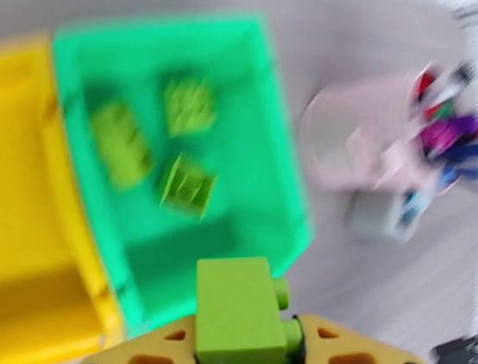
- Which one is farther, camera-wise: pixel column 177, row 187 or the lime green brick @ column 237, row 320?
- Pixel column 177, row 187.
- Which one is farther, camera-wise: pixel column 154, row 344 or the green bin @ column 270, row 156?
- The green bin @ column 270, row 156.
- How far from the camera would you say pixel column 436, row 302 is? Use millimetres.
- 469 mm.
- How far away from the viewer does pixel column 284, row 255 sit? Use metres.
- 0.227 m.
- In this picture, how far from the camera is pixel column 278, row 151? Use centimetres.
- 20.7 cm.
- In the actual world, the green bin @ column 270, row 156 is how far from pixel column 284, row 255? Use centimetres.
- 6.4 cm.
